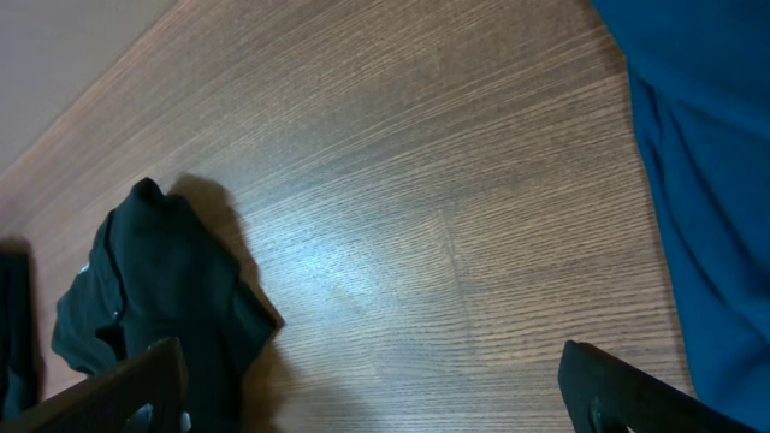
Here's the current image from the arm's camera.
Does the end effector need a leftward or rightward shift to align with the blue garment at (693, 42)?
Right.
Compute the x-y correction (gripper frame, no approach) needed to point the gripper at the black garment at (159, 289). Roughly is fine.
Left: 19 cm, down: 12 cm.
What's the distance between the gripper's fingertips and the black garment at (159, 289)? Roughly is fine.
30 cm.
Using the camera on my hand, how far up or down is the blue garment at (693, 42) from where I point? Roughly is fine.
Up: 7 cm.
